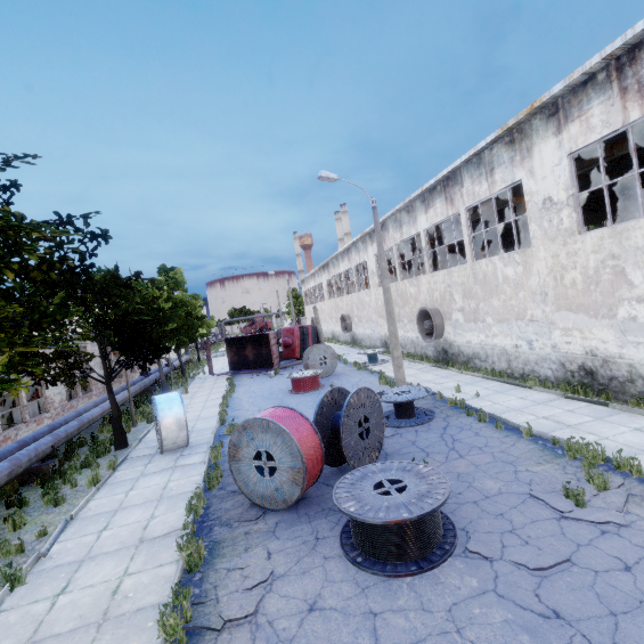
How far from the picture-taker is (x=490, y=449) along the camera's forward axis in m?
9.43

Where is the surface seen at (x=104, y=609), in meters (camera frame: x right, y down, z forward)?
(-3.48, 4.59, 6.04)

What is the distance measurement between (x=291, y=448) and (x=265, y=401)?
1148cm

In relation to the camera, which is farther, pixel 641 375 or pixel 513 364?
pixel 513 364

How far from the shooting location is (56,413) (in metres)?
19.8

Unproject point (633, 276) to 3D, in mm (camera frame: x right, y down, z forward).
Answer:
(8942, -1316, 10246)

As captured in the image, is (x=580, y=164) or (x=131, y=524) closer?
(x=131, y=524)

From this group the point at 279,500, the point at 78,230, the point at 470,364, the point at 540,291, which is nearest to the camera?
the point at 78,230

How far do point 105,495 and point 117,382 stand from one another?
70.5 feet

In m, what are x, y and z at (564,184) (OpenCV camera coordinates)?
(8.09, -4.60, 11.84)

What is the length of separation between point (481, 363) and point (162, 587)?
15.8 m

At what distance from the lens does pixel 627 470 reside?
736 cm

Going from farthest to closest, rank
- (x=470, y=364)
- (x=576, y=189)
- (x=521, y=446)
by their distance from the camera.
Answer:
(x=470, y=364) → (x=576, y=189) → (x=521, y=446)

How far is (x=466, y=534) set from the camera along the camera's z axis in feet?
20.9

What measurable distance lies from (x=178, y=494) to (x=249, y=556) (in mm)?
3979

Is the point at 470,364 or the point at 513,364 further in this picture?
the point at 470,364

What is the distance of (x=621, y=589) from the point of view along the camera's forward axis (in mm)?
4796

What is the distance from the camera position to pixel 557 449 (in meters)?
8.84

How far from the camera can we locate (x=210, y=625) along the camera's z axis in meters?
5.28

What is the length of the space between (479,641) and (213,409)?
16.3m

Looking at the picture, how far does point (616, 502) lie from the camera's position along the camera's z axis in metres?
6.49

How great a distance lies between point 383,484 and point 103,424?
16.0 meters

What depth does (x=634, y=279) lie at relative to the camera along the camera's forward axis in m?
10.2
